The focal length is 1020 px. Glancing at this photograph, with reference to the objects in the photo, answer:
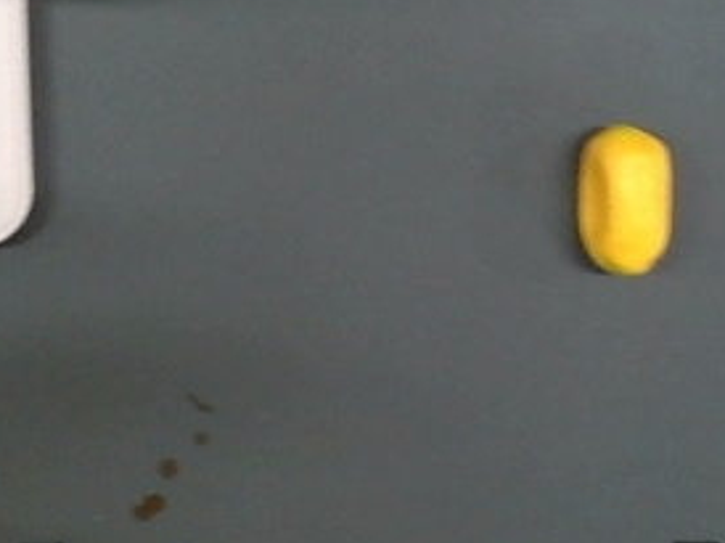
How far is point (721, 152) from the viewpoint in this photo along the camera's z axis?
0.565 metres

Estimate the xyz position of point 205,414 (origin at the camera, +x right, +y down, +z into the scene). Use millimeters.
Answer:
(-91, 83, 607)

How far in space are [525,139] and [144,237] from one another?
22.0cm

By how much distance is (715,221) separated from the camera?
1.887 ft

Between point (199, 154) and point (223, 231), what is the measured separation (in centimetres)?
4.5

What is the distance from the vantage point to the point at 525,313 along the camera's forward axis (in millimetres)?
590

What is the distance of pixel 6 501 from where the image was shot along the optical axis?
2.041 ft

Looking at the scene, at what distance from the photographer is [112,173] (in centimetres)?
56.9

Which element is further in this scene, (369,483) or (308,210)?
(369,483)

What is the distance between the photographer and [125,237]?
1.897ft

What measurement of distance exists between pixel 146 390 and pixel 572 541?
273mm

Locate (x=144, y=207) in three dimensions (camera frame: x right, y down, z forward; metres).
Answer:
(-0.120, -0.036, 0.574)

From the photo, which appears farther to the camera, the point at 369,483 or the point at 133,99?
the point at 369,483

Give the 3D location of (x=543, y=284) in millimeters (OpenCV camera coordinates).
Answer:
(105, 7, 586)

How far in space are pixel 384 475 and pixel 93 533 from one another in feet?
0.583

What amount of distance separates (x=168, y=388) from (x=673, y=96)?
333 mm

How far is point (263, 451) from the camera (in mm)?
614

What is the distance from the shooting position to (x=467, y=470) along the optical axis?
0.617m

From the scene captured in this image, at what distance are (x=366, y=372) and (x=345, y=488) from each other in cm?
7.5

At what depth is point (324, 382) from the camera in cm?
60.2
